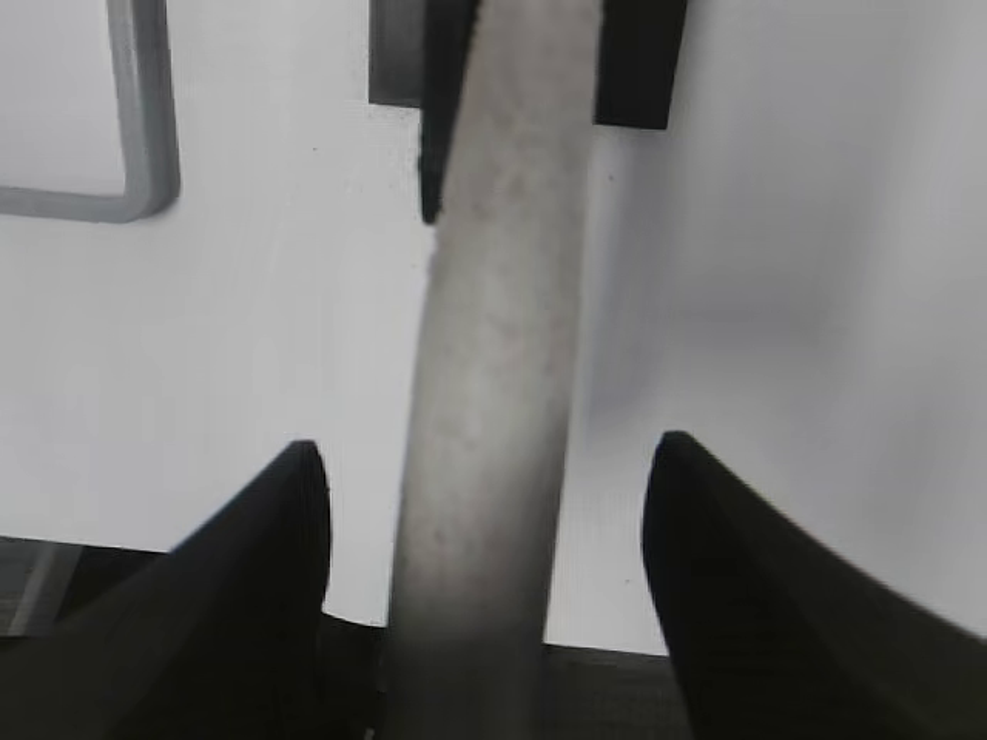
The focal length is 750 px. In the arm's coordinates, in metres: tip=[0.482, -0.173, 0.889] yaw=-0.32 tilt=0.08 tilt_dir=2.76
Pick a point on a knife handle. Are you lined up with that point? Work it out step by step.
Knife handle: pixel (494, 355)
Spot straight below the gripper: (489, 500)
Offset right in the image ≈ 0.001 m
Offset up in the image ≈ 0.040 m
Image right, in the arm's axes = (cos(yaw), sin(yaw)) = (cos(-0.32), sin(-0.32)) = (0.949, -0.315)
Image up, in the arm's axes = (-sin(yaw), cos(yaw)) = (0.315, 0.949)
Move = offset right × image right + offset up × image up = 0.001 × (0.949, -0.315) + 0.040 × (0.315, 0.949) = (0.014, 0.038) m
Target = tip + move = (0.482, -0.173) + (0.014, 0.038) = (0.496, -0.135) m
Distance to move = √(0.014² + 0.038²) = 0.040 m
Lined up (within 0.02 m)? 0.040 ≥ 0.02, so no
